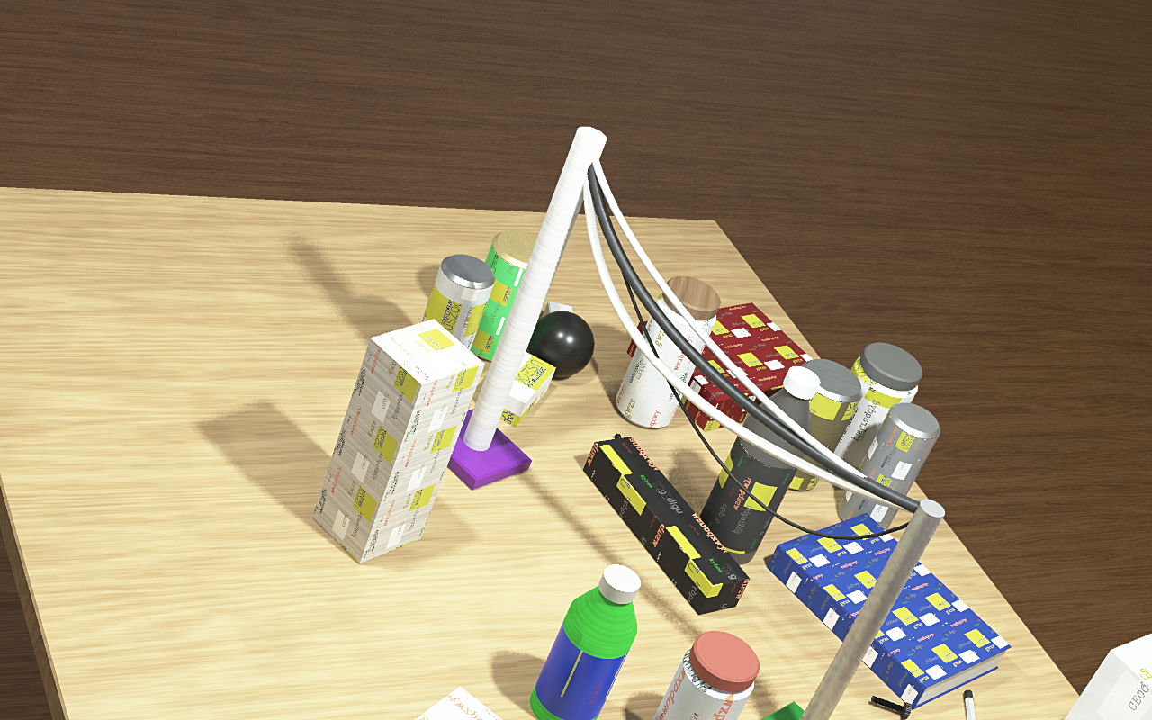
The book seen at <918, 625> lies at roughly 1.74 m from the camera.
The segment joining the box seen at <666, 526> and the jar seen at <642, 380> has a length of 0.20 m.
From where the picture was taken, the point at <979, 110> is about 4.80 m away.
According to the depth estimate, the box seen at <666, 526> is 1.72 m from the camera.
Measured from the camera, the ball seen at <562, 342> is 1.88 m away.
